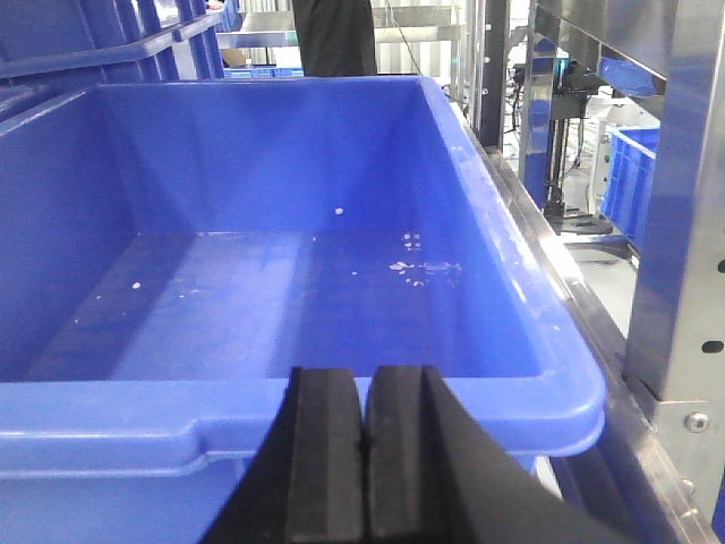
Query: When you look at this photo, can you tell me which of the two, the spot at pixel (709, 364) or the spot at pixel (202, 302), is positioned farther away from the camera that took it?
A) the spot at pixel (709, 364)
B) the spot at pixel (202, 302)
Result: B
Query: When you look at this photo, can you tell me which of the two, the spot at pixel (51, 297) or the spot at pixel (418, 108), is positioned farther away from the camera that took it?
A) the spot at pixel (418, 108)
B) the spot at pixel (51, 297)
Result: A
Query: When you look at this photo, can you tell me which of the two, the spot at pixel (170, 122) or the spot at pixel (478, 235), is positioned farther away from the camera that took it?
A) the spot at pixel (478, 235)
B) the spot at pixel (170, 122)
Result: B
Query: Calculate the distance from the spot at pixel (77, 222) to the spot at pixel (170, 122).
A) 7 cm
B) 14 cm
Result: B
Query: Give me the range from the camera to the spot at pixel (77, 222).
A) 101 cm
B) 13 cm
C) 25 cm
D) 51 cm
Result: D
